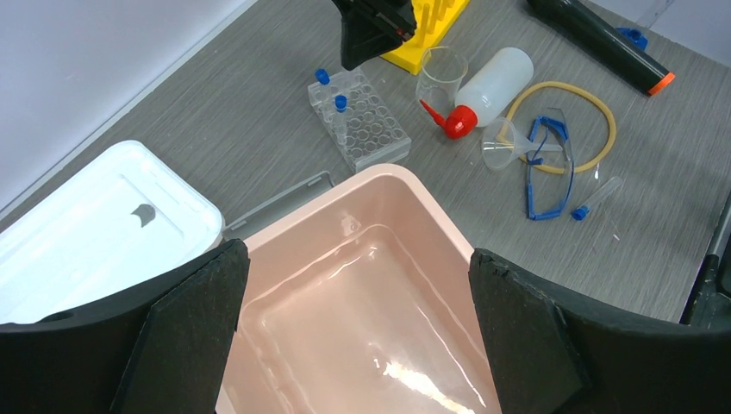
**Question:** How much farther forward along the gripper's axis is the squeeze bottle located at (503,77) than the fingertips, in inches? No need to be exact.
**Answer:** 14

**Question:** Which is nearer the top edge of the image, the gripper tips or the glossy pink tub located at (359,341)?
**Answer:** the gripper tips

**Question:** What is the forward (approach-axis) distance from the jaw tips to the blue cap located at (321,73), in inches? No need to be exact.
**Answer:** 12

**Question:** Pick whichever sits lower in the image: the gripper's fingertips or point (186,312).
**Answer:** point (186,312)

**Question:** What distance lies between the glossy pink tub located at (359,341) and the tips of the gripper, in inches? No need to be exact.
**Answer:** 11

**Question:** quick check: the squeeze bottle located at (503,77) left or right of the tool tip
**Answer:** right

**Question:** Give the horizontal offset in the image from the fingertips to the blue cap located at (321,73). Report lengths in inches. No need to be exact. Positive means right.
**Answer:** -2

